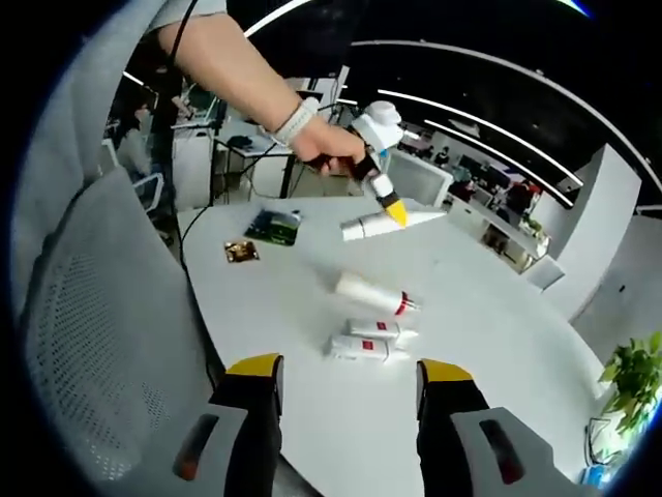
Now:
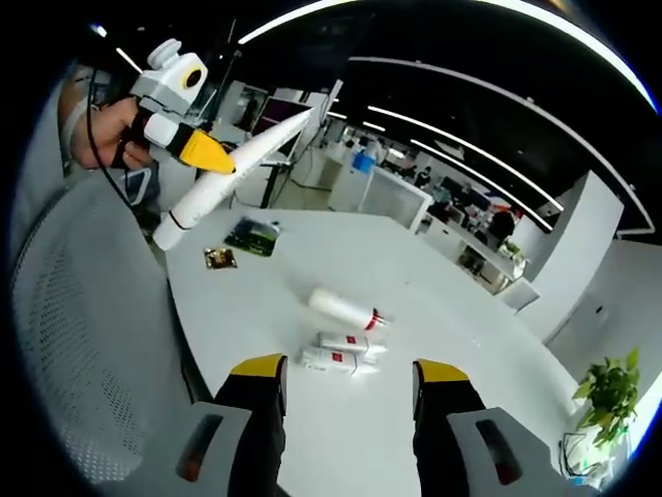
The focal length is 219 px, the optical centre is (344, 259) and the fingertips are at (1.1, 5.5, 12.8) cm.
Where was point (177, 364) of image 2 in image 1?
[201, 360]
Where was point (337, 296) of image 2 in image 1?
[365, 282]
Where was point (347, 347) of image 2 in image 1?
[377, 334]
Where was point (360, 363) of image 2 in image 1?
[392, 350]
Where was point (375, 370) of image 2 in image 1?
[408, 356]
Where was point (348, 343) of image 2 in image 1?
[378, 329]
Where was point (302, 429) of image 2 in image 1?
[329, 420]
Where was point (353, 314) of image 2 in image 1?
[382, 299]
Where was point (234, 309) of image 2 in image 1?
[258, 301]
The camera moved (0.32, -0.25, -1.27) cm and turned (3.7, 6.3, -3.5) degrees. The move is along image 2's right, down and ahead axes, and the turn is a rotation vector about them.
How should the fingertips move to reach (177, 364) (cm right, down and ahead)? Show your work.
Match in image 1: (201, 360)
Lens distortion: too large to triangulate
Estimated depth ≈ 19.2 cm
Right of the camera ≈ -21.2 cm
Down from the camera ≈ 13.3 cm
Offset = (right, down, depth) − fingertips = (-21.2, 13.3, 19.2) − (1.1, 5.5, 12.8) = (-22.3, 7.8, 6.4) cm
Between the fingers? no
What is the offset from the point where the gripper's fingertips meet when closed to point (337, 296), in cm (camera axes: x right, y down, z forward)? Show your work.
Match in image 1: (365, 282)
Lens distortion: small
With the camera's turn undone = (365, 282) rotated by (-3.7, -6.3, 3.5) degrees = (339, 297)
Disparity in x = 339 − 337 = 2 px, too small to triangulate
Estimated depth ≈ 39.0 cm
Right of the camera = (x − centre x) × depth / focal length = (337 − 344) × 39.0 / 219 = -1.2 cm
Down from the camera = (y − centre y) × depth / focal length = (296 − 259) × 39.0 / 219 = 6.6 cm
Offset = (right, down, depth) − fingertips = (-1.2, 6.6, 39.0) − (1.1, 5.5, 12.8) = (-2.3, 1.1, 26.2) cm
Between the fingers? no
